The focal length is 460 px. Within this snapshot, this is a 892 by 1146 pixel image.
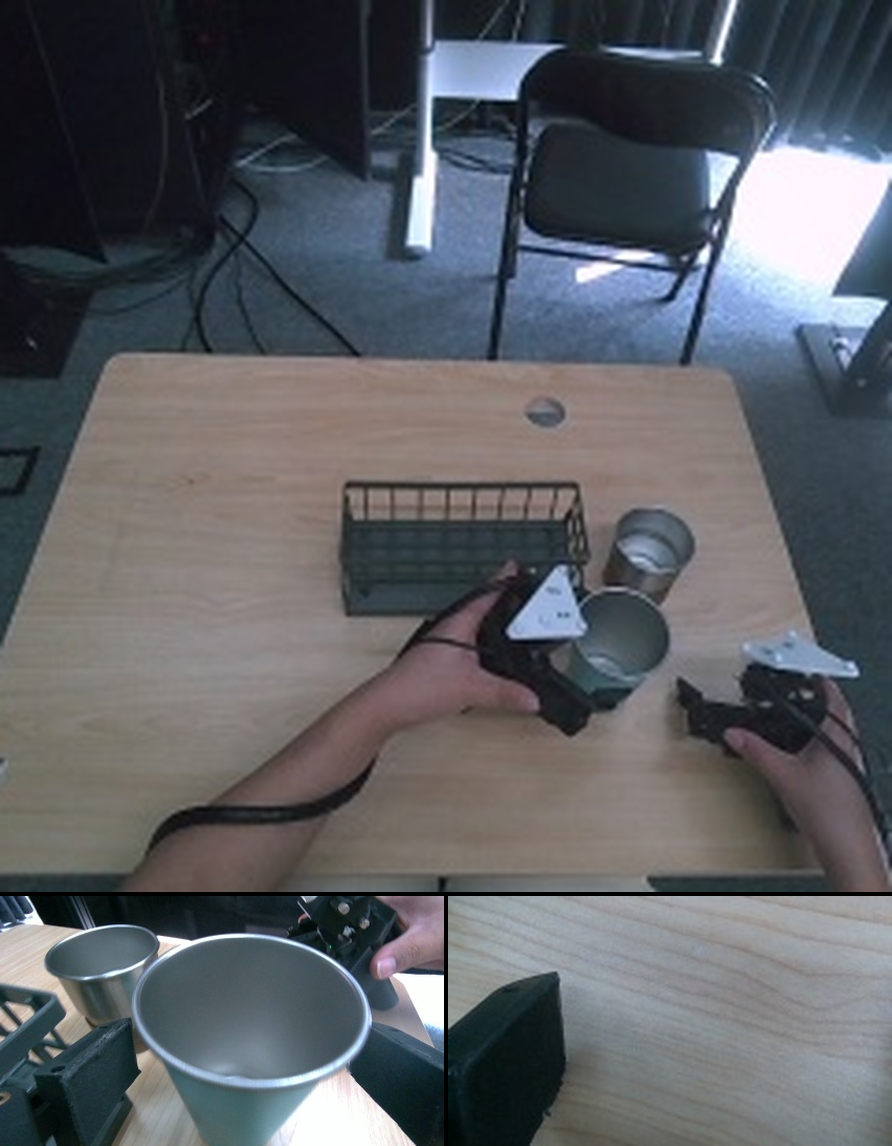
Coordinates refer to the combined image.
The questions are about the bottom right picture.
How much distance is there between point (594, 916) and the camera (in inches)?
4.75

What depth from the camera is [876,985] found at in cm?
10.7

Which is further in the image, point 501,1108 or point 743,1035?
point 743,1035

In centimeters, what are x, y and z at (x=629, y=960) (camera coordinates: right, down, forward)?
(-1.0, -1.5, 11.5)

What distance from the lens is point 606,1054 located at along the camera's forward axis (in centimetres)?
10.6

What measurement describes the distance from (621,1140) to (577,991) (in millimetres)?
37

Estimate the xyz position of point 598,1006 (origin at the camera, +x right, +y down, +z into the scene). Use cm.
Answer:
(-1.7, -0.4, 11.1)

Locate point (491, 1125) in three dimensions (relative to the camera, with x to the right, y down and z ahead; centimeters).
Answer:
(-2.4, 1.4, 6.6)

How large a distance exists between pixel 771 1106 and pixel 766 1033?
17 millimetres

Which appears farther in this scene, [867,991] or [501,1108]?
[867,991]

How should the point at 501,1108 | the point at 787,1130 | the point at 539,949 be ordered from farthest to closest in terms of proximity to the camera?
the point at 539,949
the point at 787,1130
the point at 501,1108

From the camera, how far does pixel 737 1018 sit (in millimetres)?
106

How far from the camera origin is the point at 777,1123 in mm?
97

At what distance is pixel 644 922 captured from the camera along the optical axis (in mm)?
119

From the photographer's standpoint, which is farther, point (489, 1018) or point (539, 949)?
point (539, 949)

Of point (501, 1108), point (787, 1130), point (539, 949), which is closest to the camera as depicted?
point (501, 1108)

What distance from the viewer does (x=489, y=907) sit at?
4.89 inches

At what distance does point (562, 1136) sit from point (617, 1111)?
1.2cm

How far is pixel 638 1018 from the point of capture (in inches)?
4.27

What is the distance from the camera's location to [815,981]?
10.9 cm

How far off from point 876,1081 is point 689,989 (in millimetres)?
47

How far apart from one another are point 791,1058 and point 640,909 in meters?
0.055
